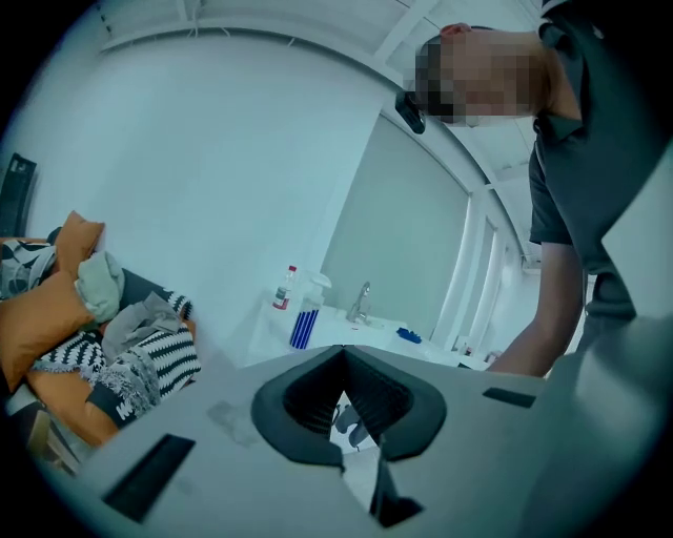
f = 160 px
How far from the camera would you say the spot at (403,261) is? Tell me briefly.
Answer: About 1.283 m from the camera.
The spot at (219,207) vs the spot at (412,310): is the first one nearer the camera? Reply YES or NO.
Answer: YES
Find the distance between the spot at (252,132) and the camera. Answer in a sentence.
Answer: I'd estimate 0.659 m.
Which one is more distant from the lens: the spot at (419,328) or the spot at (386,142)? Answer in a sentence.
Answer: The more distant is the spot at (419,328).
What's the spatial distance between the spot at (386,142) and the spot at (403,261)? Answer in a sentence.
Answer: It comes to 1.046 m.
If I'm looking through this camera, how far away is the spot at (366,314)? Tell me briefly.
Answer: Around 0.908 m.
